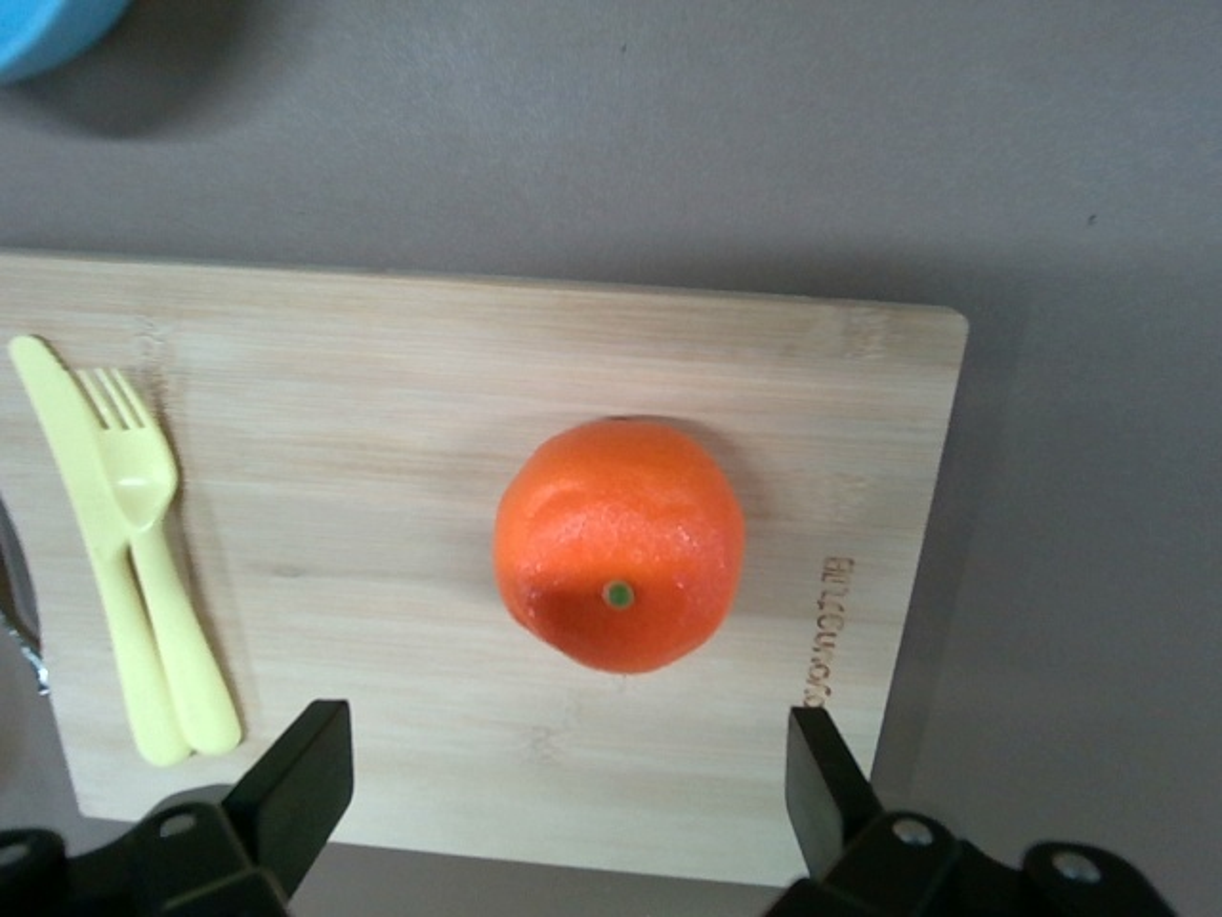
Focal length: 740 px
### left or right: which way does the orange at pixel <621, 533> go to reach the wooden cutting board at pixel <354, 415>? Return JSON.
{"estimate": "left"}

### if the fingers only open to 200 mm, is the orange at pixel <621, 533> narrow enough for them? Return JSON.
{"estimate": true}

